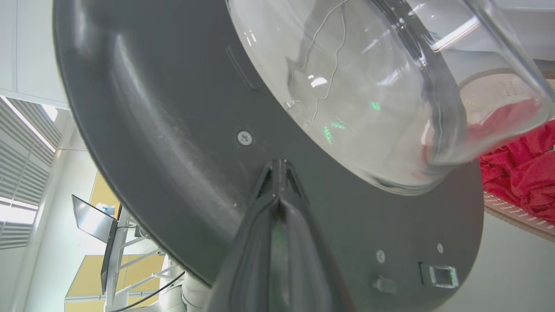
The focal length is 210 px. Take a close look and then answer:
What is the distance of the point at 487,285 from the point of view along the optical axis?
42.9 cm

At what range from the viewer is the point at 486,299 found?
16.74 inches

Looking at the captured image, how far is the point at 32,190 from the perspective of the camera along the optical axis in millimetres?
2631

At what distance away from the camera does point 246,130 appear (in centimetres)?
13.1

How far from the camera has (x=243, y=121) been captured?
0.433 ft

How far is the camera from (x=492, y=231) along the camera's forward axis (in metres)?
0.441

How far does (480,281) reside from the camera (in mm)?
442

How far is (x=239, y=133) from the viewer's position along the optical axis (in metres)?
0.129

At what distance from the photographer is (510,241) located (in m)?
0.414
